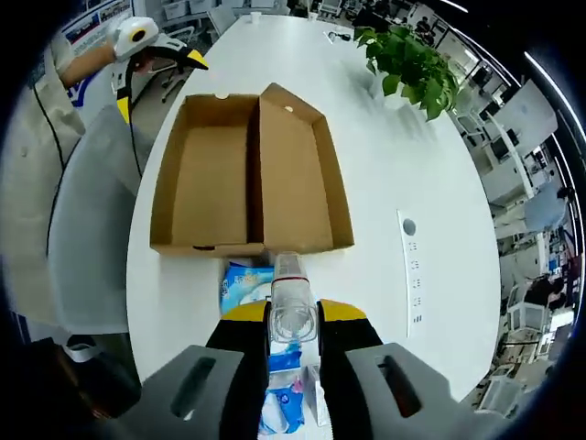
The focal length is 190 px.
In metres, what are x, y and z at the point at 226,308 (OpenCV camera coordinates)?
(-0.097, 0.133, 0.244)

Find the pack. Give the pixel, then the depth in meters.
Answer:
(245, 287), 0.257 meters

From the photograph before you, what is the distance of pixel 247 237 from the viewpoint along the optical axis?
318mm

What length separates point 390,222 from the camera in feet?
1.239

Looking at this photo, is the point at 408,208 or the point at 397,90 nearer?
the point at 408,208

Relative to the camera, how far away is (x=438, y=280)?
35.3 centimetres

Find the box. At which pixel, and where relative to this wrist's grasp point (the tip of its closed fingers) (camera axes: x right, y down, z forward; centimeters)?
[205,182], offset (-18.0, -11.9, 20.9)

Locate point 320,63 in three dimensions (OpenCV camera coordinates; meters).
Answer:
(0.099, -0.585, 0.564)

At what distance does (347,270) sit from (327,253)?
1.97 inches

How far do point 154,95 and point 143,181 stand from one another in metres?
1.949

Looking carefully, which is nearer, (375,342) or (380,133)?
(375,342)

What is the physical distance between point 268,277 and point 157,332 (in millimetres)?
245

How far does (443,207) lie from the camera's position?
0.427 metres

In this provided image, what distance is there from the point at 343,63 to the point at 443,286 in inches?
34.12

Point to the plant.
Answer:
(411,69)

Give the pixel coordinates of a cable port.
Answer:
(410,225)

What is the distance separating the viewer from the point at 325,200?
0.350 metres

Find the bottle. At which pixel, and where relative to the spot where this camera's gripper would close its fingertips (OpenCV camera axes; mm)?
(293, 313), offset (-12, -1, -29)

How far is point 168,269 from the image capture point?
27.8 centimetres

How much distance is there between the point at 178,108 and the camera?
1.289 feet

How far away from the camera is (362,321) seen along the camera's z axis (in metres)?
0.078

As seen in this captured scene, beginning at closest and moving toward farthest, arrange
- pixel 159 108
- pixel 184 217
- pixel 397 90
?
pixel 184 217 < pixel 397 90 < pixel 159 108
